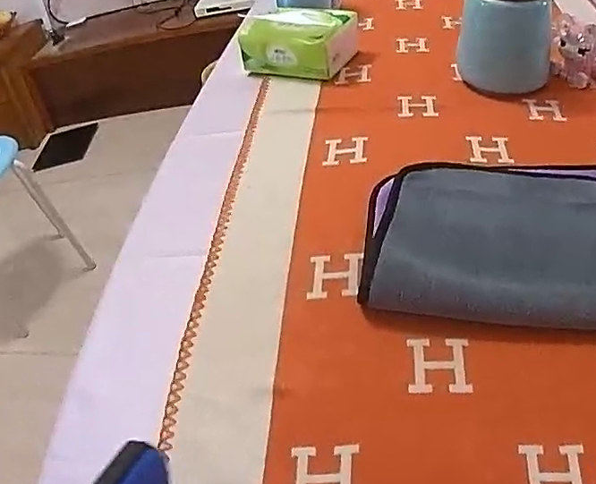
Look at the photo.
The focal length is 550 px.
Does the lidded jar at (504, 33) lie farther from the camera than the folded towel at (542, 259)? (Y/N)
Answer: Y
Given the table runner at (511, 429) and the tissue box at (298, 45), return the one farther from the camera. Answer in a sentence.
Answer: The more distant is the tissue box.
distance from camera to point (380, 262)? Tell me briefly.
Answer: Maybe 40.7 cm.
